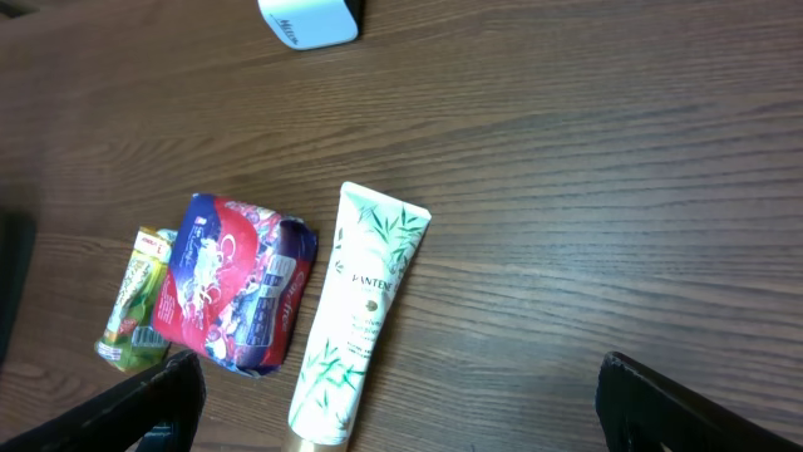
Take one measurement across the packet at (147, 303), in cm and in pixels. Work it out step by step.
Actual size ≈ 13.7 cm
Edge pixels: (122, 370), (175, 233)
Apparent size = √((175 - 122)² + (370 - 233)²) = 147 px
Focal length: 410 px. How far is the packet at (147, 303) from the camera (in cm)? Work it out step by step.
Depth = focal length · actual size / apparent size = 410 · 13.7 / 147 = 38.2 cm
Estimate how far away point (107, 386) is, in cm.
43.6
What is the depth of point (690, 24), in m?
0.291
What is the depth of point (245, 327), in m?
0.311
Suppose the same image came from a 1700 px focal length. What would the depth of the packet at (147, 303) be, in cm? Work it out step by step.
Depth = focal length · actual size / apparent size = 1700 · 13.7 / 147 = 158.4 cm
